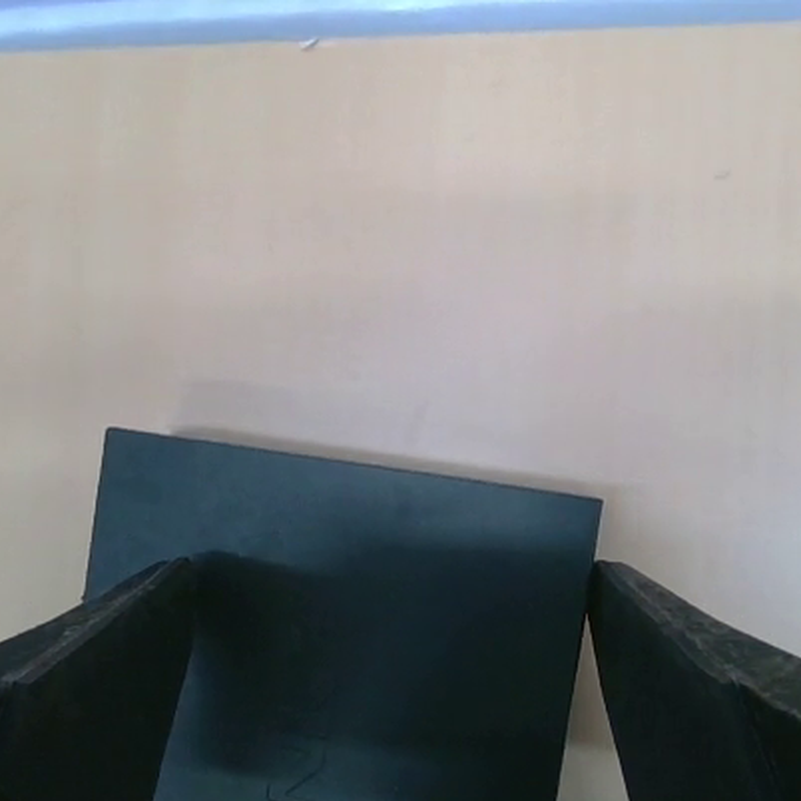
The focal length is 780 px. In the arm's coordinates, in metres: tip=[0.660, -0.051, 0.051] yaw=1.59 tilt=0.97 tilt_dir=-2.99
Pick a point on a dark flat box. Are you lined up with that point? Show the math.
Dark flat box: pixel (355, 598)
Where the gripper would land if lowered straight down: (389, 574)
Offset right in the picture ≈ -0.005 m
Offset up in the picture ≈ -0.005 m
Picture right, in the arm's axes = (cos(yaw), sin(yaw)) = (cos(1.59), sin(1.59)) = (-0.019, 1.000)
Picture up, in the arm's axes = (-sin(yaw), cos(yaw)) = (-1.000, -0.019)
Move = offset right · picture right + offset up · picture up = -0.005 · (-0.019, 1.000) + (-0.005) · (-1.000, -0.019) = (0.005, -0.005) m
Goal = tip + move = (0.660, -0.051) + (0.005, -0.005) = (0.665, -0.056) m
Length of the move = √(0.005² + (-0.005)²) = 0.007 m
Lined up (within 0.02 m)? 0.007 < 0.02, so yes
